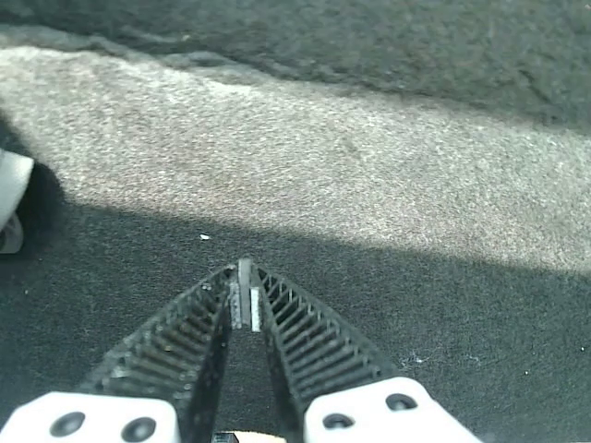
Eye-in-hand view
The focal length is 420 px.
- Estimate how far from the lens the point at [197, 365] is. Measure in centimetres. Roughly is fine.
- 9 centimeters
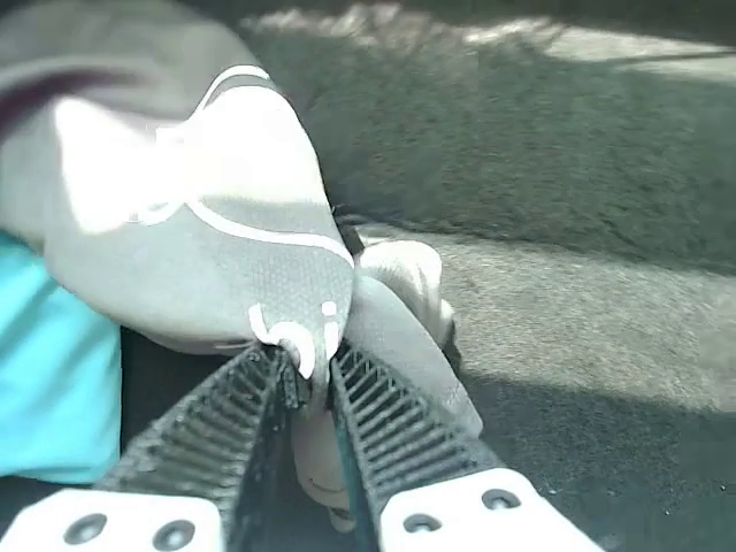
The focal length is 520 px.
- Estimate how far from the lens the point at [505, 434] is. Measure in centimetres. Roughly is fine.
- 29 centimeters
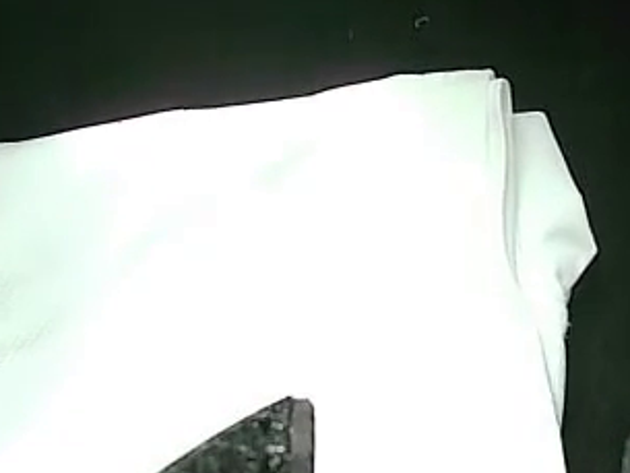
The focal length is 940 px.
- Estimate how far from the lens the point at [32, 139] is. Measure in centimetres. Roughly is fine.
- 26 centimeters
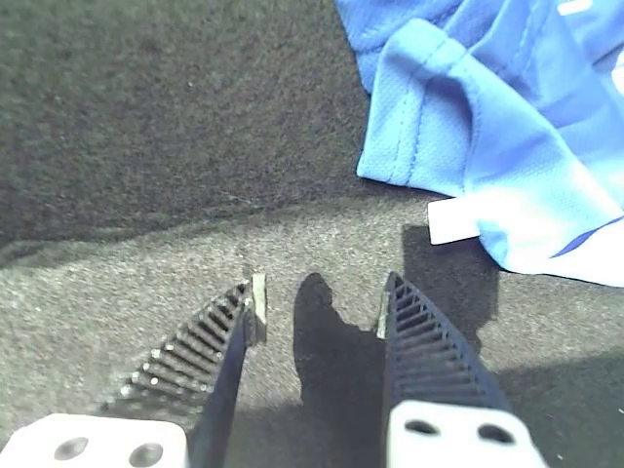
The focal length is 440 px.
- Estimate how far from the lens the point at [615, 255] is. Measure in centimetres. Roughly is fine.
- 16 centimeters
